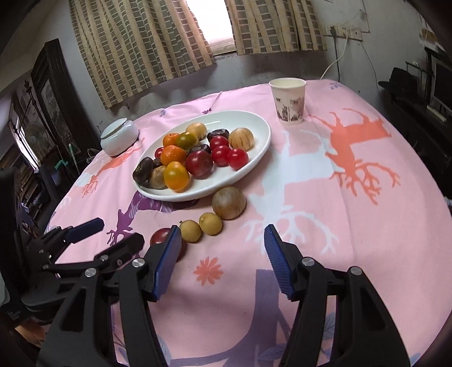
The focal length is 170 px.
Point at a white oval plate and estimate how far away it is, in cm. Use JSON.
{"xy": [245, 121], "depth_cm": 33.1}
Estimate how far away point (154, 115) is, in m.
0.60
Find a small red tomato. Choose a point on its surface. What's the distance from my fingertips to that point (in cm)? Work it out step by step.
Where the fingertips would meet: at (225, 232), depth ≈ 12.9 cm
Small red tomato: at (237, 157), depth ≈ 23.8 cm
Ahead = object depth − fingertip depth = 23.8 − 12.9 = 10.9 cm
Right of the fingertips ≈ 1.8 cm
Down from the fingertips ≈ -7.4 cm
Straight-line distance = √(ahead² + right² + down²) = √(10.9² + 1.8² + (-7.4)²) = 13.3 cm
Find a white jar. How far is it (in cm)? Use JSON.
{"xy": [120, 135], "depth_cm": 44.4}
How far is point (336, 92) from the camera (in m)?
0.35
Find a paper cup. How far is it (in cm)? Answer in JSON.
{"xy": [288, 91], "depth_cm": 25.3}
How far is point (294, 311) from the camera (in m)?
0.11
